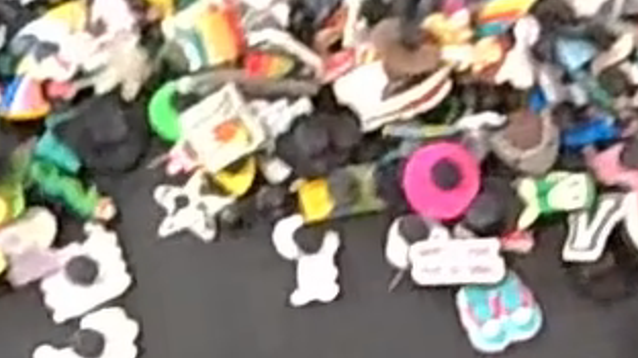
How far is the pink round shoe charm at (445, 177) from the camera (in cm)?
41.2
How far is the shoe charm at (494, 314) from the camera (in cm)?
40.1
